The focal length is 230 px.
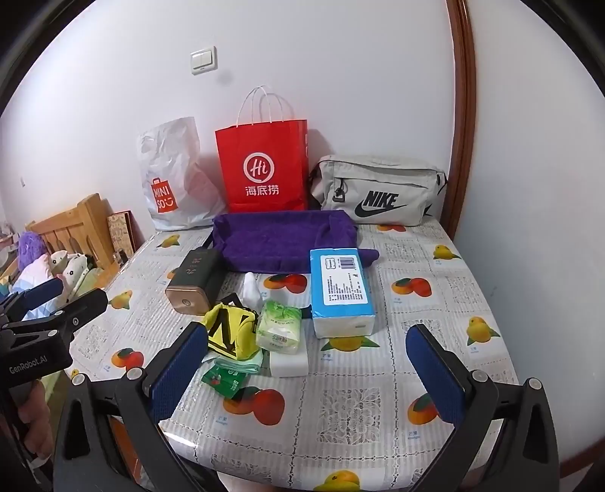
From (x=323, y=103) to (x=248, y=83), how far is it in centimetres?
23.7

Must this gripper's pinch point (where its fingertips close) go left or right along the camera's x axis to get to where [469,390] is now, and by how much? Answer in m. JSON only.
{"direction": "right", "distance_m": 0.054}

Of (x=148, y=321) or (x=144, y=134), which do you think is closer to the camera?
(x=148, y=321)

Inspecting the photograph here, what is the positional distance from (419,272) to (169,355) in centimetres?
48.3

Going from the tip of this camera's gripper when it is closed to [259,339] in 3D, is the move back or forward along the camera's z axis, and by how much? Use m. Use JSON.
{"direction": "forward", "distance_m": 0.144}

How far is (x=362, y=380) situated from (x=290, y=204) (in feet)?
1.58

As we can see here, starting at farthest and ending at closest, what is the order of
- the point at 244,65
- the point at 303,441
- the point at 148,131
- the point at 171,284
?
the point at 244,65 → the point at 148,131 → the point at 171,284 → the point at 303,441

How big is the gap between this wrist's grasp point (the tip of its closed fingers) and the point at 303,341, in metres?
0.20

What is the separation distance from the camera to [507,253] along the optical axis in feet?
1.44

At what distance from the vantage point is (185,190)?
21.21 inches

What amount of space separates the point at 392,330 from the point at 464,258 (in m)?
0.51

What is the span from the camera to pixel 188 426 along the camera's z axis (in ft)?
0.72

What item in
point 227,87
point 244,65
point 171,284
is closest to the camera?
point 171,284

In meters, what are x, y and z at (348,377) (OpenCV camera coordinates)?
(0.057, 0.165, 0.287)

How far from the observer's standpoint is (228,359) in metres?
0.29

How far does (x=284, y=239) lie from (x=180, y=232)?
1.114 ft

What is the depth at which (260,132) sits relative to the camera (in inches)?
20.44

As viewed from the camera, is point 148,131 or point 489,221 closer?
point 148,131

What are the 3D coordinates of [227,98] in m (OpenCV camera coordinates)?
(-0.245, -0.487, 0.562)

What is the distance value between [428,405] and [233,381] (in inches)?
10.54

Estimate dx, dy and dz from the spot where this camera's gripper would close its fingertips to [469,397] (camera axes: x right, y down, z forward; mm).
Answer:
(54, 11, -75)

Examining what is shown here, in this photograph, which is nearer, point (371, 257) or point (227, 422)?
point (227, 422)

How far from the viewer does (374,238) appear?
0.57m

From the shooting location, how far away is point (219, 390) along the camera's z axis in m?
0.26

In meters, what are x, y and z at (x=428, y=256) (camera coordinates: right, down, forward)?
(0.286, -0.002, 0.501)

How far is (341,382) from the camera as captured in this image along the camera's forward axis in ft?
0.92

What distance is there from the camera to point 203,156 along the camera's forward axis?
673mm
